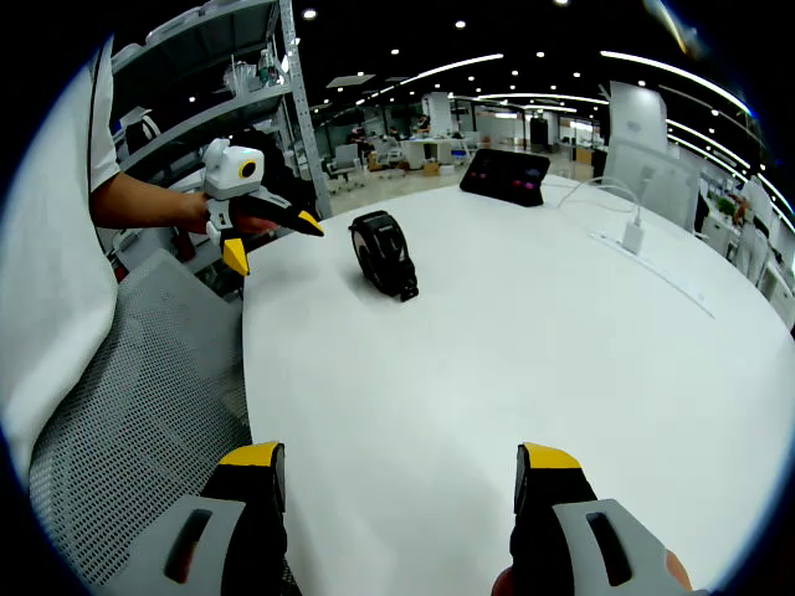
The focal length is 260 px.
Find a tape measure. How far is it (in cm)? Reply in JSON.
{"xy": [381, 248], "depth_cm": 27.5}
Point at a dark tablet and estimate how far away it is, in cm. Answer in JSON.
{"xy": [503, 171], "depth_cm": 54.7}
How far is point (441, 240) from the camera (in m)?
0.409
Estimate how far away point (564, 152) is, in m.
3.807
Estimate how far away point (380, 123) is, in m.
4.643
